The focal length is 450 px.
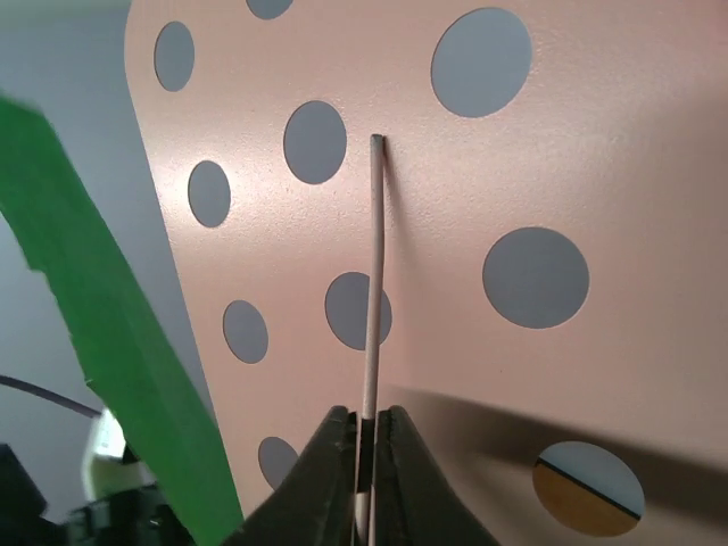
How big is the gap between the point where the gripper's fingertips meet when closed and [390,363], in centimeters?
2.0

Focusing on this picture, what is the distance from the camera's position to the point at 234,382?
0.513 feet

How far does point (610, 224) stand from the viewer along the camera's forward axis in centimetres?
7.5

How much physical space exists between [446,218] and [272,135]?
56 millimetres

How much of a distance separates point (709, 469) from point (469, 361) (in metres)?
0.045

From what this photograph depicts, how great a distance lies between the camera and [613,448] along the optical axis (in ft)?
0.277

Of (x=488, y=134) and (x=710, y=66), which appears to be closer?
(x=710, y=66)

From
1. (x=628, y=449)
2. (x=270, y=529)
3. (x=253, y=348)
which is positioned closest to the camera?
(x=270, y=529)

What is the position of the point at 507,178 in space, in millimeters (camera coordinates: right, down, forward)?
(27, -18, 84)

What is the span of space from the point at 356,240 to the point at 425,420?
0.048m

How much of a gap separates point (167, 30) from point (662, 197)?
0.142m

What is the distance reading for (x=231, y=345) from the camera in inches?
6.00

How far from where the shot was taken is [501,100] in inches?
3.21

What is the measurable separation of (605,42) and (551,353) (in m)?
0.055

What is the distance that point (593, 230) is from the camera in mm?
77

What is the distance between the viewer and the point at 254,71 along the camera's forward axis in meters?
0.119

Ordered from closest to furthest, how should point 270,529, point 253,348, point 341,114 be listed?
point 270,529 → point 341,114 → point 253,348

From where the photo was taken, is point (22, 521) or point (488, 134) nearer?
point (488, 134)

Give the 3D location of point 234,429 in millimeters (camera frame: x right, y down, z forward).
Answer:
(-48, 59, 165)

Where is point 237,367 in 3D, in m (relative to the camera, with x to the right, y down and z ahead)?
(-0.044, 0.034, 0.154)

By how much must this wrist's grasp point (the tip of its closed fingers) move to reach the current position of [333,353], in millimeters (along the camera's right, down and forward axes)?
(-10, -10, 29)

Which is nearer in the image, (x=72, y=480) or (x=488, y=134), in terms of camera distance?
(x=488, y=134)

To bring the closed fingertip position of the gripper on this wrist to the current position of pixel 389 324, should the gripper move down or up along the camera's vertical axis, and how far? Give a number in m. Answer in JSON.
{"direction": "up", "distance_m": 0.019}

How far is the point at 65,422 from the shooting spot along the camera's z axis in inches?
22.19

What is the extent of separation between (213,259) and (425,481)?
4.21 inches

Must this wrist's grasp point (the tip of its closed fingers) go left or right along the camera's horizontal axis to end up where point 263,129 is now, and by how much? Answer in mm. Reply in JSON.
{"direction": "left", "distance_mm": 29}

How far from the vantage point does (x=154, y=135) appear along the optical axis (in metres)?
0.151
